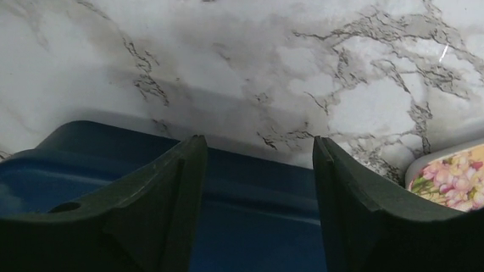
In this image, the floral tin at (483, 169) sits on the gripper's right.
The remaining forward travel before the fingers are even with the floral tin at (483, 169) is 3.3 cm.
